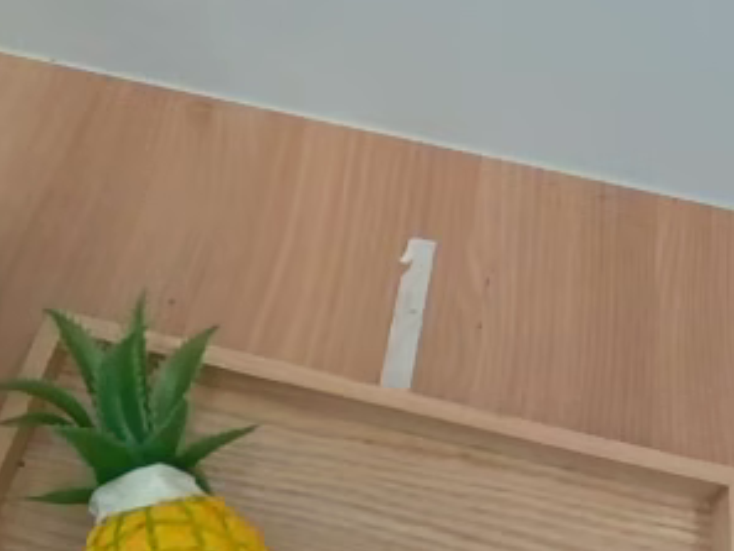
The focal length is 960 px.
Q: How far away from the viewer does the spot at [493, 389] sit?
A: 14.9 in
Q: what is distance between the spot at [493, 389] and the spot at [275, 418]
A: 3.5 in
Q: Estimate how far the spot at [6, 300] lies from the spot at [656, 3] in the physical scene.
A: 11.0 in
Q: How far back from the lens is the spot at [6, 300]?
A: 14.8 in
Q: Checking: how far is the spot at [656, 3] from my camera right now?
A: 14.9 in
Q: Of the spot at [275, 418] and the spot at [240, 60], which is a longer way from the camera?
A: The spot at [240, 60]
